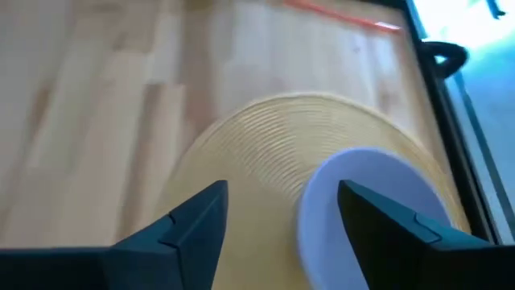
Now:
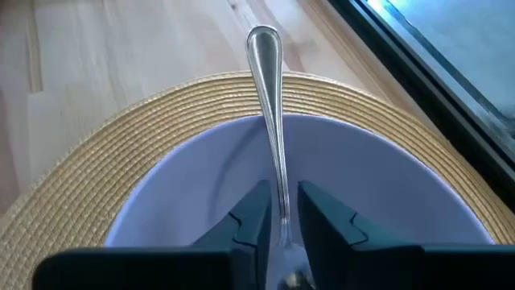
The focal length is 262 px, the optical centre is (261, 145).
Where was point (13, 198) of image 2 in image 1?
[210, 122]
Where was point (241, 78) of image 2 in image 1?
[347, 104]
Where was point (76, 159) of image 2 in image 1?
[245, 114]
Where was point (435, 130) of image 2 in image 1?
[453, 186]
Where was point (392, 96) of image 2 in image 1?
[435, 153]
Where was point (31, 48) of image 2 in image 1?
[226, 30]
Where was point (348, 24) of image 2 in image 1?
[425, 92]
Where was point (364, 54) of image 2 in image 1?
[428, 118]
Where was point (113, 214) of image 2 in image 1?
[260, 154]
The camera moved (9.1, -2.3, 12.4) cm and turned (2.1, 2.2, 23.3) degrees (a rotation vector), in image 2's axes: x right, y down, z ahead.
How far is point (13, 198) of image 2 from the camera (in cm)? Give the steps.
In image 1: (210, 122)
Lens distortion: small
With the camera's turn undone = (210, 122) rotated by (-2.1, -2.2, -23.3) degrees = (197, 155)
Parallax in x = 197 - 13 = 184 px
Pixels from centre = 197 - 261 = -64 px
Depth = (focal length * move right - pixels from centre * move ahead) / parallax = (262 * 9.1 - (-64) * 12.4) / 184 = (2384.2 - (-793.6)) / 184 = 3177.8 / 184 = 17.3 cm
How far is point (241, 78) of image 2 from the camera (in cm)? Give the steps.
In image 1: (347, 104)
Lens distortion: small
With the camera's turn undone = (347, 104) rotated by (-2.1, -2.2, -23.3) degrees = (315, 86)
Parallax in x = 315 - 241 = 74 px
Pixels from centre = 315 - 261 = 54 px
Depth = (focal length * move right - pixels from centre * move ahead) / parallax = (262 * 9.1 - 54 * 12.4) / 74 = (2384.2 - 669.6) / 74 = 1714.6 / 74 = 23.2 cm
